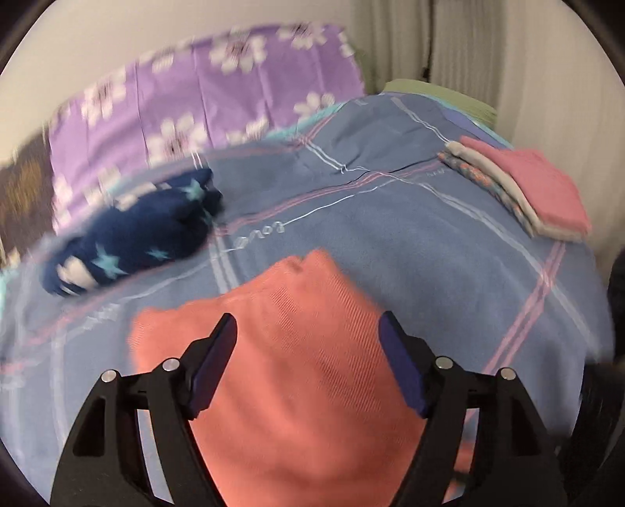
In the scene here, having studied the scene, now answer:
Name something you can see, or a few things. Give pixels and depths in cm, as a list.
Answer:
- purple flowered sheet (218, 89): 71.3 cm

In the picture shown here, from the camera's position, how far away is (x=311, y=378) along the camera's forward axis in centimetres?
16.4

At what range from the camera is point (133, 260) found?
0.823 feet

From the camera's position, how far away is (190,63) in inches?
24.73

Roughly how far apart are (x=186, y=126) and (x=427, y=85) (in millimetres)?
983

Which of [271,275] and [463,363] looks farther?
[271,275]

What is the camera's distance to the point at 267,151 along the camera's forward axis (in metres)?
0.60

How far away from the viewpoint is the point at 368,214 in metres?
0.29

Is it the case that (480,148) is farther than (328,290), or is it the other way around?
(480,148)

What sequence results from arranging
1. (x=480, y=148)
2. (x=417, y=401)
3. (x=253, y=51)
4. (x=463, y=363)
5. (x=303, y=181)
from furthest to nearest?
(x=253, y=51) → (x=303, y=181) → (x=480, y=148) → (x=463, y=363) → (x=417, y=401)

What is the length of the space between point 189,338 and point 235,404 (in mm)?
65

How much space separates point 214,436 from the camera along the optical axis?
135 millimetres

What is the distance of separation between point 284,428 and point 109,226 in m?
0.31

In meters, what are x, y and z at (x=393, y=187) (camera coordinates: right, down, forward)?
(0.126, -0.101, 0.340)

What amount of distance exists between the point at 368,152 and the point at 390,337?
52.7 cm

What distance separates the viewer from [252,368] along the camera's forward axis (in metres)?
0.17

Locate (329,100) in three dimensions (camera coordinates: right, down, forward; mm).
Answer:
(84, -663, 885)

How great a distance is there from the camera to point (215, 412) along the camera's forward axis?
0.490ft
